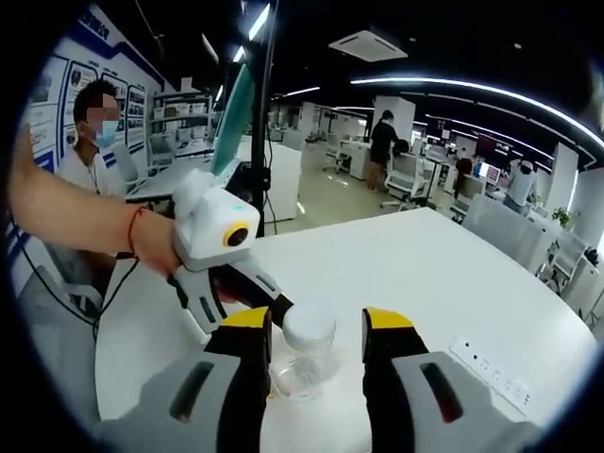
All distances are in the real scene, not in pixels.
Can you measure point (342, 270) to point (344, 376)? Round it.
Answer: 23 cm
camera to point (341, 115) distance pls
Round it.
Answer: 482 cm
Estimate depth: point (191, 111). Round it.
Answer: 334 cm
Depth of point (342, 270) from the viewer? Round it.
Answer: 41 cm
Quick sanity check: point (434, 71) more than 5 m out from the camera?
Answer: no
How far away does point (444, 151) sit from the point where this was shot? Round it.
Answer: 268 cm
